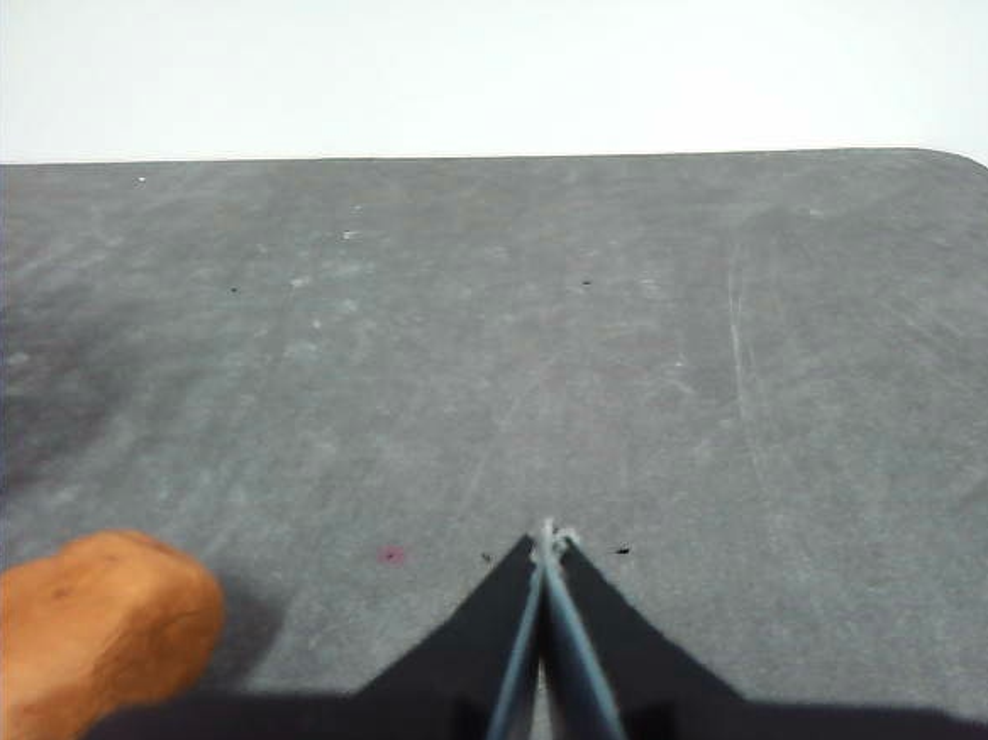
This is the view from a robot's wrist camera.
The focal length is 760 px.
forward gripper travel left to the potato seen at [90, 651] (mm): 47
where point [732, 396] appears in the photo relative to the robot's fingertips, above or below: above
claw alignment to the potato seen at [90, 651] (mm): 119 left; 59 down
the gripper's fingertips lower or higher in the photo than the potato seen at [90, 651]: higher
